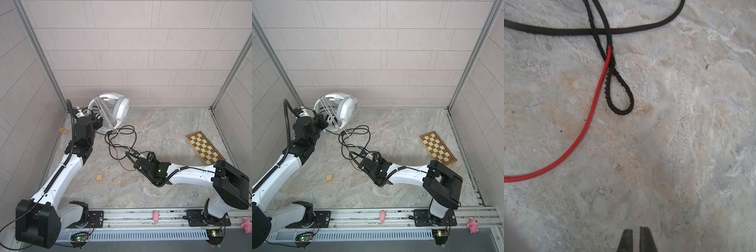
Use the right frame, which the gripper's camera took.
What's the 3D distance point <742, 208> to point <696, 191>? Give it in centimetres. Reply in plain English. From point <742, 208> to point <696, 191> it is 8.3 centimetres.
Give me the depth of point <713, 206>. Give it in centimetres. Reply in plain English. From where the picture was taken, point <713, 206> is about 20.9 centimetres away.
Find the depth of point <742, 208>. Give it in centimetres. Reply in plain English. Looking through the camera, point <742, 208> is about 23.0 centimetres away.
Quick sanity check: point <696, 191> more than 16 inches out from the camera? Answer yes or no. No
